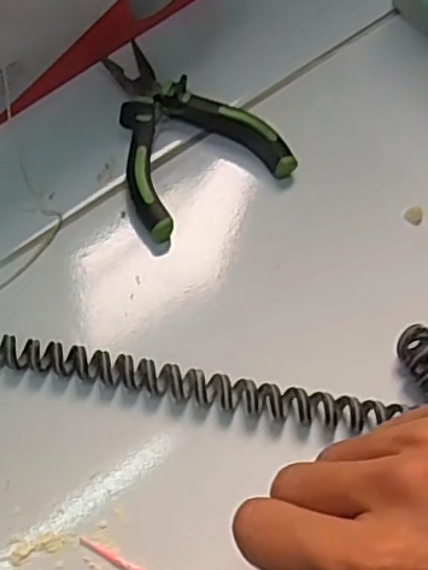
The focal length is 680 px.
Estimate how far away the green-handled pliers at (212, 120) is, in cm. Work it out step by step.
Opposite edges: (102, 60), (291, 176)
True size parallel to the image plane ≈ 11.6 cm
Size in the image = √((291 - 102)² + (176 - 60)²) = 222 px
Depth = focal length × true size / size in the image = 680 × 11.6 / 222 = 35.5 cm
